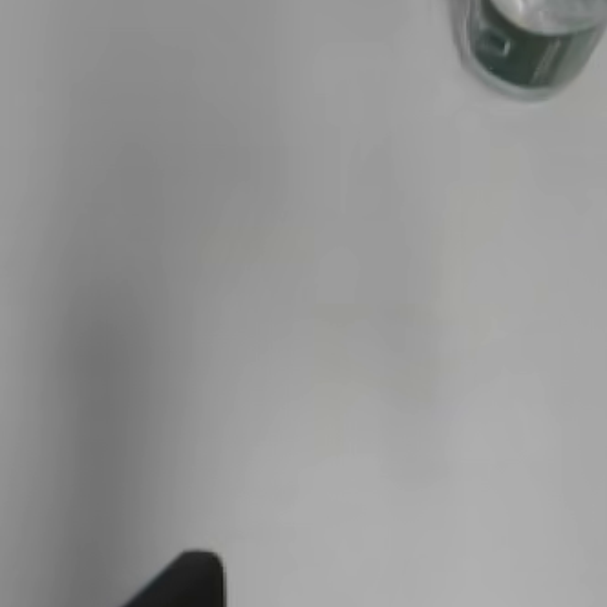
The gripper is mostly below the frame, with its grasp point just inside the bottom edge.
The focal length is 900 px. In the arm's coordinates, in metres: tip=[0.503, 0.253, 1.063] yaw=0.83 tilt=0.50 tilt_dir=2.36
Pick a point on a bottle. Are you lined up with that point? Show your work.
Bottle: at (543, 6)
Going straight down, the gripper lands at: (425, 513)
Error right in the picture: about 0.045 m
Error up in the picture: about 0.200 m
Picture right, in the arm's axes = (cos(yaw), sin(yaw)) = (cos(0.83), sin(0.83)) = (0.675, 0.738)
Picture up, in the arm's axes = (-sin(yaw), cos(yaw)) = (-0.738, 0.675)
Move = error right * picture right + error up * picture up = 0.045 * (0.675, 0.738) + 0.200 * (-0.738, 0.675) = (-0.117, 0.168) m
Goal = tip + move = (0.503, 0.253) + (-0.117, 0.168) = (0.386, 0.421) m
Length of the move = sqrt((-0.117)^2 + 0.168^2) = 0.205 m
Lined up (within 0.02 m)? 0.205 >= 0.02, so no
